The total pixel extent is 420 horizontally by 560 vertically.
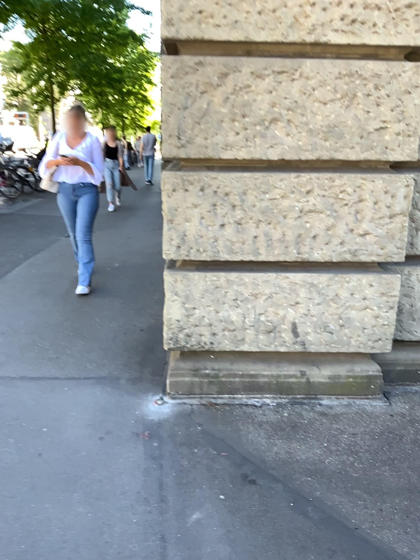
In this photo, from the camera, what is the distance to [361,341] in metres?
2.56

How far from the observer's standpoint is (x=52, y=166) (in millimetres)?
4359

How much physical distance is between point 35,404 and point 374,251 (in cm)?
197

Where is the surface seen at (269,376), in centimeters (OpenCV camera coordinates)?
(32, 55, 262)

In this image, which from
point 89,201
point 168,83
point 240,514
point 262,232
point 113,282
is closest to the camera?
point 240,514

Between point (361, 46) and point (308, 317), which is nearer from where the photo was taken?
point (361, 46)

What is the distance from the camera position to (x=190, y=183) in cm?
228

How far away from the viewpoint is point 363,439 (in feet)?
7.55

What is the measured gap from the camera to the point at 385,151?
2254mm

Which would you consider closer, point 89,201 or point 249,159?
point 249,159

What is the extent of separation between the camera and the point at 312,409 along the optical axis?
2535mm

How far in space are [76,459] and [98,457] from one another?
10 centimetres

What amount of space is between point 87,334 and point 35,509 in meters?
1.69

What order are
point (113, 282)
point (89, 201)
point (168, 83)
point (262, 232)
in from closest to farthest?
point (168, 83) → point (262, 232) → point (89, 201) → point (113, 282)

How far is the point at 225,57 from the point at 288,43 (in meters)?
0.29

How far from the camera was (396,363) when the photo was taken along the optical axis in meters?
2.67

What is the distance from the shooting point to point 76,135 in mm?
4254

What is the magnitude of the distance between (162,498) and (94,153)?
10.9ft

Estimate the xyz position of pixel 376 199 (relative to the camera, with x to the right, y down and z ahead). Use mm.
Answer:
(825, -395, 2338)

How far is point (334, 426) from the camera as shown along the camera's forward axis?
7.86ft

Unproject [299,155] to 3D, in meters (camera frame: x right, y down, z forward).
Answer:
(0.43, -0.59, 2.26)

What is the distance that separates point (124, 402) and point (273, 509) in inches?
41.0

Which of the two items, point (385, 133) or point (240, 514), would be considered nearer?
point (240, 514)
